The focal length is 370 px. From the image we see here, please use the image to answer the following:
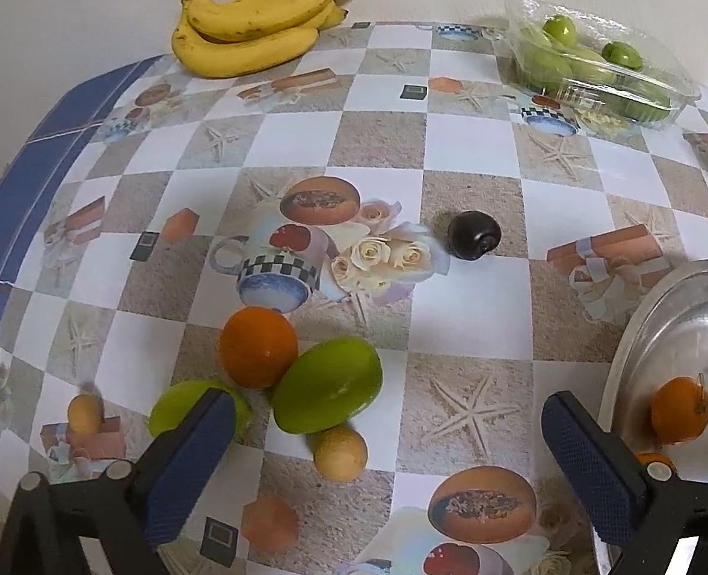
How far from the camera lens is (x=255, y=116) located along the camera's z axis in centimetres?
28.5

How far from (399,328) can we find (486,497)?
98 mm

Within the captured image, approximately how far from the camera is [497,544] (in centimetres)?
13.5

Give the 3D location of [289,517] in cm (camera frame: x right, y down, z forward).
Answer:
(-3.4, 11.2, 15.4)

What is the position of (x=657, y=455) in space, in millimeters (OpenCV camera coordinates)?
(145, 84, 121)

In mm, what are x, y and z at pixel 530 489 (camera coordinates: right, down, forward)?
(83, 99, 145)

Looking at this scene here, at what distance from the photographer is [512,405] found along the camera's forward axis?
0.165 m

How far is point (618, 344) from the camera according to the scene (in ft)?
0.551

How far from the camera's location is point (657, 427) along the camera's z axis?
13.1 centimetres

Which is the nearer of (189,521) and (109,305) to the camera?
(189,521)

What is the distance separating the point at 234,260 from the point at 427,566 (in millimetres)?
202

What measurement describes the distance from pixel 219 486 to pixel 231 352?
0.074 m

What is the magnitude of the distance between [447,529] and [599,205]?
22.0 cm

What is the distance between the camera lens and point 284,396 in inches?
6.17

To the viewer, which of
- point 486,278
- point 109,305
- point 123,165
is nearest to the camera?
point 486,278

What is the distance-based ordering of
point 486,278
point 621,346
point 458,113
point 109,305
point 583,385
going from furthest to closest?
point 458,113 → point 109,305 → point 486,278 → point 583,385 → point 621,346

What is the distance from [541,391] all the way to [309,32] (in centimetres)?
37.2

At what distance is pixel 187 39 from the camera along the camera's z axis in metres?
0.307

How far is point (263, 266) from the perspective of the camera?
218 millimetres

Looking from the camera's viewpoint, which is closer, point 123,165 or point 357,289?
point 357,289

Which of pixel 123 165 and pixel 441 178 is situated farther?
pixel 123 165

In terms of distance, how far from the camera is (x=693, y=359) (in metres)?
0.151

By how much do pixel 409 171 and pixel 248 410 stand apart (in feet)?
0.578
